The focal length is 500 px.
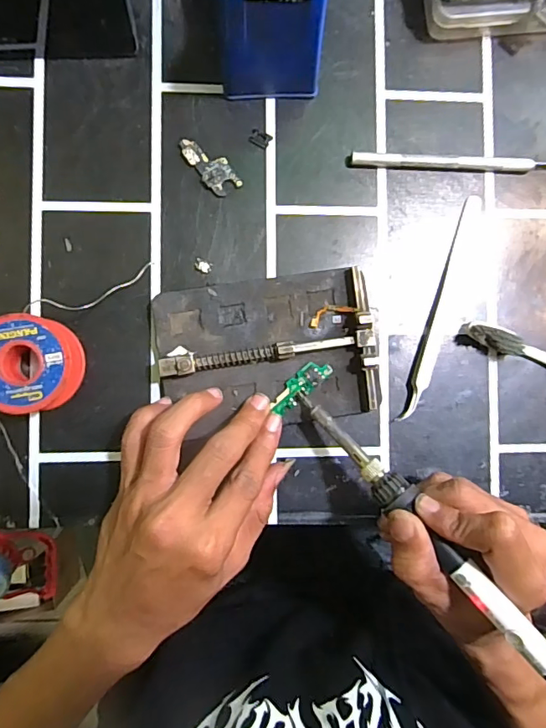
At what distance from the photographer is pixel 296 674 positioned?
12.73 inches

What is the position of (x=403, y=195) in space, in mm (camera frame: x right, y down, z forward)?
(83, -107, 320)

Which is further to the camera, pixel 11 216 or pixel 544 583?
pixel 11 216

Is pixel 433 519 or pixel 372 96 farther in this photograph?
pixel 372 96

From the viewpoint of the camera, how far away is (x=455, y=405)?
1.044 ft

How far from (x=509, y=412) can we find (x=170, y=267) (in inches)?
9.16

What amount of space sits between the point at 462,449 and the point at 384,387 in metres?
0.063

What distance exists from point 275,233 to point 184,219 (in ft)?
0.186

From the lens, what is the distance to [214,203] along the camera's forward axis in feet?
1.018

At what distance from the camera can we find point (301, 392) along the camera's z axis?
300mm

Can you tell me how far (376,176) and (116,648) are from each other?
0.316m

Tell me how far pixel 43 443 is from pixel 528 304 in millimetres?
314

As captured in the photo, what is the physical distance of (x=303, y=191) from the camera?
0.315 meters

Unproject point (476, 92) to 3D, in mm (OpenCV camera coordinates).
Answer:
(132, -176, 326)

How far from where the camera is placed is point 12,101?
30.5 cm

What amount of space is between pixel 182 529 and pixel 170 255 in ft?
0.526

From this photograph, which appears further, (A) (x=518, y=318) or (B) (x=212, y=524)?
(A) (x=518, y=318)

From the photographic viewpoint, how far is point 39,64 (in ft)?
1.009

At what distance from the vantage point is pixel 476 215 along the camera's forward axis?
32.0 cm

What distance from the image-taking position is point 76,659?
0.911ft

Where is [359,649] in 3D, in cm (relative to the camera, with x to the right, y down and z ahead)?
(5.8, 19.1, 33.5)
